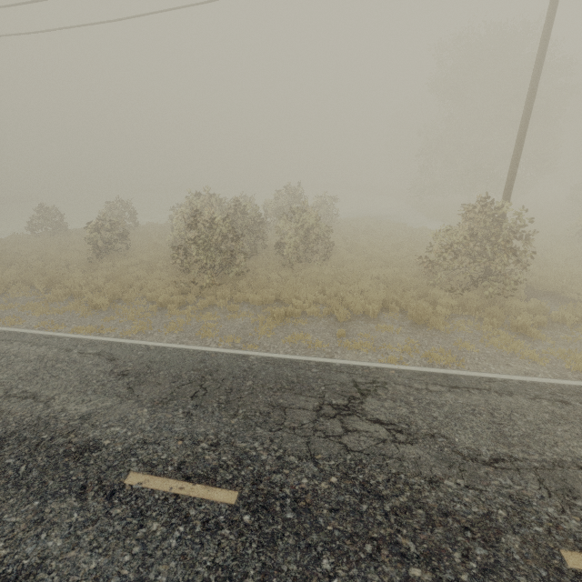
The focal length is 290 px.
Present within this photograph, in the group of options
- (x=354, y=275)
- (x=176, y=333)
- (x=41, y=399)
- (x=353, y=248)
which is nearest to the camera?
(x=41, y=399)

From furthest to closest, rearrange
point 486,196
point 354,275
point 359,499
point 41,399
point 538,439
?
point 354,275 → point 486,196 → point 41,399 → point 538,439 → point 359,499

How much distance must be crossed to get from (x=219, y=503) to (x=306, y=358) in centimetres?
379

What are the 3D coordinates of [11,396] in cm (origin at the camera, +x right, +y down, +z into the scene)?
(-591, 224, 615)

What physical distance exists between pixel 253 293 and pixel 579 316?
11.0 m

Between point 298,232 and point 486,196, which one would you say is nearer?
point 486,196

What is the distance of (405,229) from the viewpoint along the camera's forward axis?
21.1m

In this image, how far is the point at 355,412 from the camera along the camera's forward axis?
562 centimetres

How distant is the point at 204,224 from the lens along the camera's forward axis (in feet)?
38.5

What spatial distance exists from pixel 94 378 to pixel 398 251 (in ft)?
50.9

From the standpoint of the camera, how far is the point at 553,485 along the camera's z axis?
425 centimetres

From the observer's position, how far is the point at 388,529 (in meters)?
3.76

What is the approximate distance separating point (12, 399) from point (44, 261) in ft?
40.2

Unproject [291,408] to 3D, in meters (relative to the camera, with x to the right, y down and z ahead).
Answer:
(0.01, 2.32, 5.73)

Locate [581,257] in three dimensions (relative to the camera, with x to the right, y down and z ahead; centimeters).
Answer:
(1484, -170, 1487)

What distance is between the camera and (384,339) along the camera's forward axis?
8430 mm

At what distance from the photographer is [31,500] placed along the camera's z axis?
4184 mm

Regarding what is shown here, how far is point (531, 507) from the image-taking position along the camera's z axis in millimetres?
3973

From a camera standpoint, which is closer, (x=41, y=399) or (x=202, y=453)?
(x=202, y=453)

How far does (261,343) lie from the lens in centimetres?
835

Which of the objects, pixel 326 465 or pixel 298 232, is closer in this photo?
pixel 326 465

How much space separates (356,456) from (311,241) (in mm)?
10867
